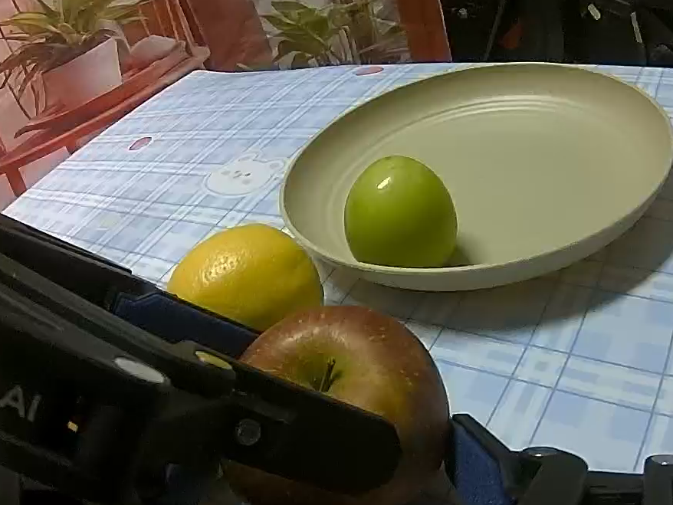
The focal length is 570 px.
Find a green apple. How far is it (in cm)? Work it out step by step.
Position in the image: (398, 208)
Opposite edges: (344, 211), (454, 211)
Apparent span = 454 − 344 = 110 px
True span ≈ 4.4 cm
Distance = focal length × true span / apparent span = 570 × 4.4 / 110 = 22.8 cm
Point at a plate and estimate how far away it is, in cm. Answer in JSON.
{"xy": [552, 160], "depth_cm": 26.2}
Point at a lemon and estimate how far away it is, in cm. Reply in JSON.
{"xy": [249, 274], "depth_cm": 20.0}
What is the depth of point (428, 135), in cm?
31.5
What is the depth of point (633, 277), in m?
0.196
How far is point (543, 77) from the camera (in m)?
0.301
